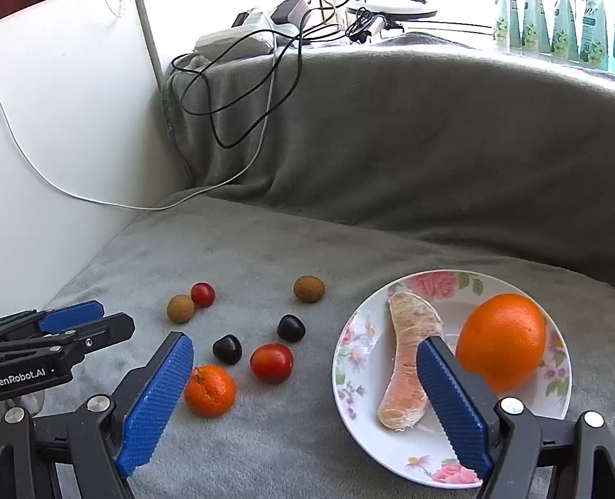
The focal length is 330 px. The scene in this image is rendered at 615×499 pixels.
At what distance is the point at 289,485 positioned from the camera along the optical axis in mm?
172

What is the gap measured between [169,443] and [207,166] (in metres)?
0.42

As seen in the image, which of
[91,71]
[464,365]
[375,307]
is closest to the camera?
[464,365]

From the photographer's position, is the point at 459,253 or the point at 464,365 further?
the point at 459,253

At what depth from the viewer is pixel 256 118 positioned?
0.39m

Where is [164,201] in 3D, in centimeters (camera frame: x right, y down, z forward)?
(-23.5, -7.9, 49.3)

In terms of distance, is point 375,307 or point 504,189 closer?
point 375,307

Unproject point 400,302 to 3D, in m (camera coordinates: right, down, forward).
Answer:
(0.073, 0.042, 0.245)

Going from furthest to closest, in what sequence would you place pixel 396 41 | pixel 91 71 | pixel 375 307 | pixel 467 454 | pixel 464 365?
pixel 91 71 → pixel 396 41 → pixel 375 307 → pixel 464 365 → pixel 467 454

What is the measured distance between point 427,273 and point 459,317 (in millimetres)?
47

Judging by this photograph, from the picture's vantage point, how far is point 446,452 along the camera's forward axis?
0.16 m

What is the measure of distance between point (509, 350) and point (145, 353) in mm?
305

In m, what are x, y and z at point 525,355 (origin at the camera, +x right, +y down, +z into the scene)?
(0.136, 0.066, 0.162)

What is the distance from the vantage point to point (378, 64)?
0.28m

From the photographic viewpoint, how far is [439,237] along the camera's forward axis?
1.155 ft

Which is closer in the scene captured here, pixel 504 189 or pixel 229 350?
pixel 229 350

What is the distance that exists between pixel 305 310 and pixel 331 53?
265 mm

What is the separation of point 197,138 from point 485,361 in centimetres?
46.8

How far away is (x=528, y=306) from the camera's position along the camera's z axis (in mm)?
180

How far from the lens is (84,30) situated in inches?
11.61

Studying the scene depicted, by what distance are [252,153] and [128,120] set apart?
0.687 ft

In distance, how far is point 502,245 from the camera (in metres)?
0.31

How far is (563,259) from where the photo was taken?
273 millimetres
